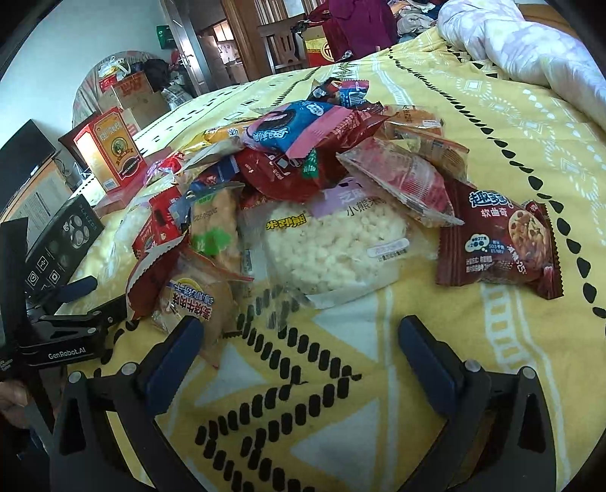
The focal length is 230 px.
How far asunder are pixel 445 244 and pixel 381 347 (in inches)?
2.37

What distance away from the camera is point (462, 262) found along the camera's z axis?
0.305 ft

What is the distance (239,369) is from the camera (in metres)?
0.095

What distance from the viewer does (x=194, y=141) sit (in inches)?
11.64

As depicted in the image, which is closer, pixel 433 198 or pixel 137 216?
pixel 433 198

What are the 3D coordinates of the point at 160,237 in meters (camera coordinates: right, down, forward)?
(-0.106, -0.010, 0.149)

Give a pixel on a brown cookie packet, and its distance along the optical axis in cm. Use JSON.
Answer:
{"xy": [500, 242], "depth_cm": 8.4}

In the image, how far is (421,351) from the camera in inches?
2.85

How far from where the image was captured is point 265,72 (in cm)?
149.3

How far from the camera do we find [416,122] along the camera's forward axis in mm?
194

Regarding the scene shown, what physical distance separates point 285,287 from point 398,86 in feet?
1.474

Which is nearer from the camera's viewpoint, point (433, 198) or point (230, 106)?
point (433, 198)

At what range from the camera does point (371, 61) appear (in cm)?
66.7

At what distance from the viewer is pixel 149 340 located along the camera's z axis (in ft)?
0.372

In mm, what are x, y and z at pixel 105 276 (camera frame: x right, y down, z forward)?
(-209, 26, 178)

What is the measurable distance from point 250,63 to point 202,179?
6.753ft

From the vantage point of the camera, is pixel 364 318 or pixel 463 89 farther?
pixel 463 89
